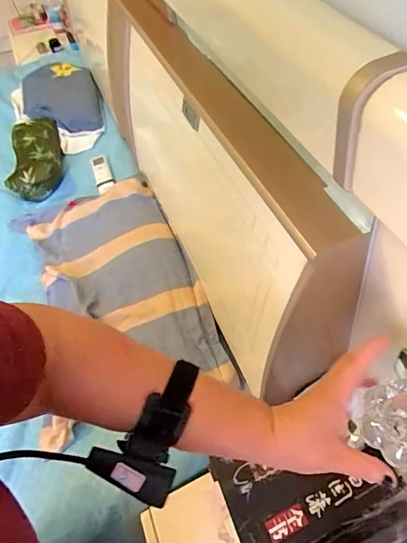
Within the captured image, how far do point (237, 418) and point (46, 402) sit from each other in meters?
0.146

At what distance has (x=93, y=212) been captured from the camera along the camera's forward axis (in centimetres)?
112.4

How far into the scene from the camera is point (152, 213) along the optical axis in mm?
1106

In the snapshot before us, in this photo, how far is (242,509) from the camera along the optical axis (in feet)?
2.104

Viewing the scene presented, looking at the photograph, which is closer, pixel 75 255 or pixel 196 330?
pixel 196 330

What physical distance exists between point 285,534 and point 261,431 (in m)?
0.361

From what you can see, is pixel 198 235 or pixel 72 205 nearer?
pixel 198 235

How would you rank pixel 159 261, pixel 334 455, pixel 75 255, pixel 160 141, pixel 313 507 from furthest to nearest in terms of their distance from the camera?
pixel 160 141, pixel 75 255, pixel 159 261, pixel 313 507, pixel 334 455

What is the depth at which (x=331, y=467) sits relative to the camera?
1.088ft

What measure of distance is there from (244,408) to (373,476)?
12.0 centimetres

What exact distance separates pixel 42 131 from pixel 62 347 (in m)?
1.263

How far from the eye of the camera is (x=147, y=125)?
1.390 m

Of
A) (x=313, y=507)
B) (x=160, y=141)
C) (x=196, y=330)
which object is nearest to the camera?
(x=313, y=507)

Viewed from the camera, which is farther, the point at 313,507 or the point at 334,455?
the point at 313,507

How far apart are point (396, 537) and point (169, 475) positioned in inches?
18.97

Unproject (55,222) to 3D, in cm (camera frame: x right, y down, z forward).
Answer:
(-37.3, -13.2, 115.7)

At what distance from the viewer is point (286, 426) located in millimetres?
349

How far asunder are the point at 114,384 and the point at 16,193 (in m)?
1.093

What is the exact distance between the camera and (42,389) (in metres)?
0.327

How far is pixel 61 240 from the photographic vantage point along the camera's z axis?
1106 millimetres

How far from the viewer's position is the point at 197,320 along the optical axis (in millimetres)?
868

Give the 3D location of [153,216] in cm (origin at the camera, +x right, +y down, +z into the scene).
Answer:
(-12.1, -14.5, 110.5)

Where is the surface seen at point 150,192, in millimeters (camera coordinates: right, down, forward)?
(-130, -211, 1122)
